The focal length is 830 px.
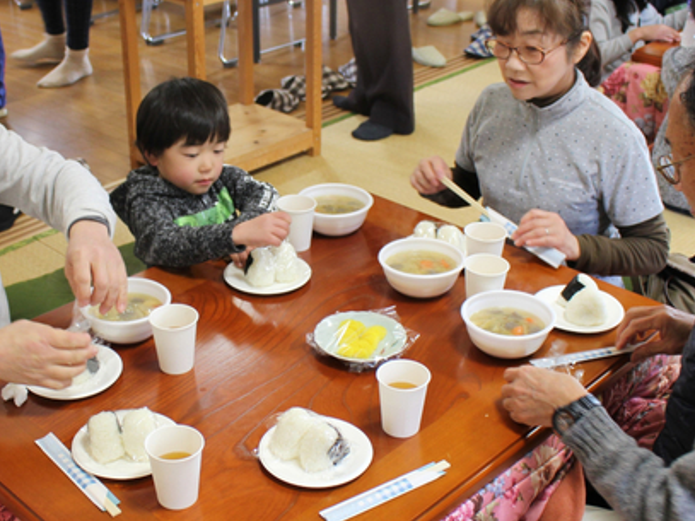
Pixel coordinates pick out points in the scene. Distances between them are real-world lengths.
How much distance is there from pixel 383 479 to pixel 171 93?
3.33ft

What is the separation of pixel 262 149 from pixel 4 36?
112 inches

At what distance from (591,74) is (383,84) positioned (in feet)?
6.99

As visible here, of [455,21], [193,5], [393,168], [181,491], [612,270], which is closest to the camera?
[181,491]

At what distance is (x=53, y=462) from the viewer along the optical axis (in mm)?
1134

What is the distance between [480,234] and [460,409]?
477 mm

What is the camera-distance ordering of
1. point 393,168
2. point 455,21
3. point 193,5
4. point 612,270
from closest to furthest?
point 612,270, point 193,5, point 393,168, point 455,21

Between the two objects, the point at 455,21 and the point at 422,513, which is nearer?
the point at 422,513

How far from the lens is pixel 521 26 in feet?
5.83

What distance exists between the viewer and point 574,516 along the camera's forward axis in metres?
1.32

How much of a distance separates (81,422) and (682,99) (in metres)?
0.99

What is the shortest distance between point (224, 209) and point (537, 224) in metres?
0.72

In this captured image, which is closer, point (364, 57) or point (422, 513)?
point (422, 513)

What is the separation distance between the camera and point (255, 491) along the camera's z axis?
1.10 metres

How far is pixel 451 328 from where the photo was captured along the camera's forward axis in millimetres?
1479

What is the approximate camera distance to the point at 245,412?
1243 millimetres

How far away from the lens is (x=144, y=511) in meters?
1.06

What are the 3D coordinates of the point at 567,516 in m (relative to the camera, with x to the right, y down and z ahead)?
(0.35, 0.40, 1.31)

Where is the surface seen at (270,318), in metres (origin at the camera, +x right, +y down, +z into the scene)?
(-0.14, 0.11, 1.49)

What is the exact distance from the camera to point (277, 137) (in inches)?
150

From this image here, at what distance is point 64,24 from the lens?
5.15 m

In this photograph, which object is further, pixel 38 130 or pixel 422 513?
pixel 38 130

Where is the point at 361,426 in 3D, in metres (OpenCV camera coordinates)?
(0.02, 0.25, 1.22)
